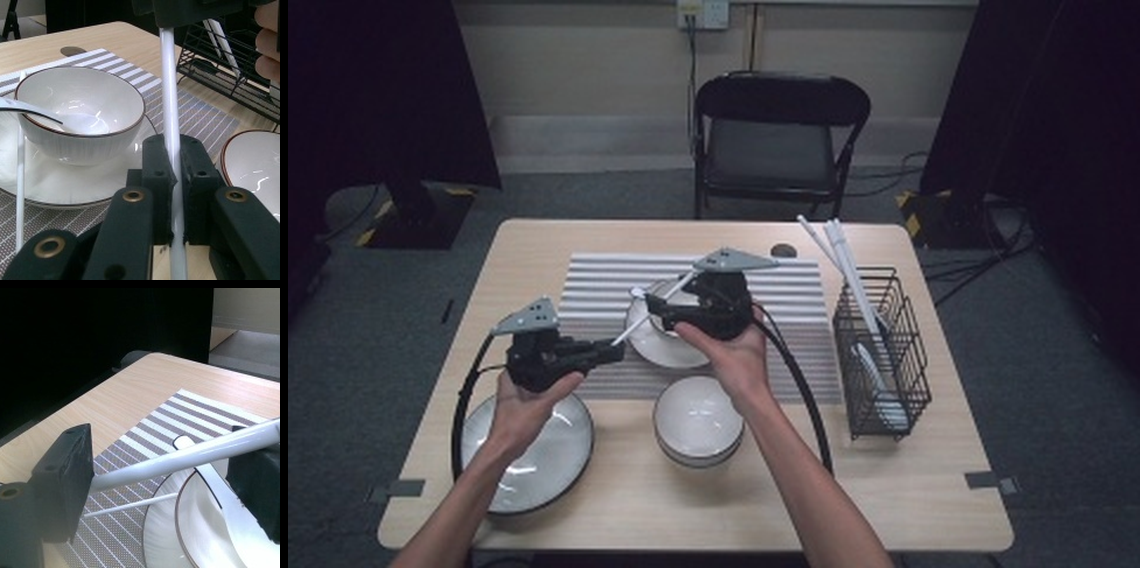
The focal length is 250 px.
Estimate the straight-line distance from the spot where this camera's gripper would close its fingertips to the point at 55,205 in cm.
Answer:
11.7

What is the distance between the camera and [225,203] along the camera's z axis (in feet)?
0.221

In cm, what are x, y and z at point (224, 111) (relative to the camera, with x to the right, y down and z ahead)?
(14.2, -4.8, 42.2)

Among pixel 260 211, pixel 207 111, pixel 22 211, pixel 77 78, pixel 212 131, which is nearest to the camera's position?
pixel 260 211

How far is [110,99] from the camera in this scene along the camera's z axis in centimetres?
27.6

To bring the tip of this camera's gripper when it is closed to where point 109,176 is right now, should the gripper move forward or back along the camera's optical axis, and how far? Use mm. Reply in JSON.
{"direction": "forward", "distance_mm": 141}

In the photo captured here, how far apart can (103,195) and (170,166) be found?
0.155m

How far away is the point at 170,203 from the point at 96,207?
171mm

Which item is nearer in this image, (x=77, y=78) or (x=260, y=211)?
(x=260, y=211)

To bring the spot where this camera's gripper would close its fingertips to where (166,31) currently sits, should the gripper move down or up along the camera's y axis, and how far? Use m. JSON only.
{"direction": "up", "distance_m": 0.052}

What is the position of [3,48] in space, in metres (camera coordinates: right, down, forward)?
(-0.226, -0.151, 0.421)

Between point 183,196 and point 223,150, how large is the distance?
11.5cm

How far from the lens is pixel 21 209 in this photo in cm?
17.9

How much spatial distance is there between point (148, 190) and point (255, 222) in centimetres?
2.9

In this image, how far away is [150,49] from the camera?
55.8 centimetres

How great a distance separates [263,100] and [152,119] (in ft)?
0.706

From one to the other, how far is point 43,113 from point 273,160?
0.669ft

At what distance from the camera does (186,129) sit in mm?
359

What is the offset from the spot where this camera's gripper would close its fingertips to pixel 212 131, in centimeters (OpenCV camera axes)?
(9.5, -2.0, 25.6)

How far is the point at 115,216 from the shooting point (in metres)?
0.063

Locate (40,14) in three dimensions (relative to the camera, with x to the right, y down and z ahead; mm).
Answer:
(-769, -968, 1961)

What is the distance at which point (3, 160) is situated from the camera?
24.2 cm

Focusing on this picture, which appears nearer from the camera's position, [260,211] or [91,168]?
[260,211]

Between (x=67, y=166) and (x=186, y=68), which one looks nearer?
(x=67, y=166)

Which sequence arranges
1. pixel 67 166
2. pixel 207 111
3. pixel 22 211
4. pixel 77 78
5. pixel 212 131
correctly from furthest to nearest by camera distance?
pixel 207 111 → pixel 212 131 → pixel 77 78 → pixel 67 166 → pixel 22 211

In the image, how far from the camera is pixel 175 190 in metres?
0.089

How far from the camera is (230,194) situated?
2.83 inches
